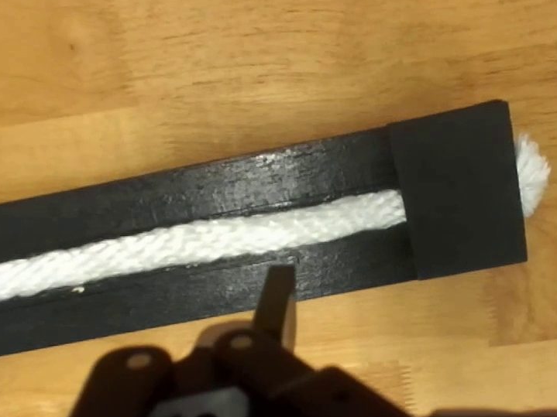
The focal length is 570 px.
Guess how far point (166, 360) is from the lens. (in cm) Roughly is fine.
11 centimeters

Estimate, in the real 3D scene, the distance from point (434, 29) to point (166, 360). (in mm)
222 millimeters

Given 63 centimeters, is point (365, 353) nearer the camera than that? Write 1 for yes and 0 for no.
1

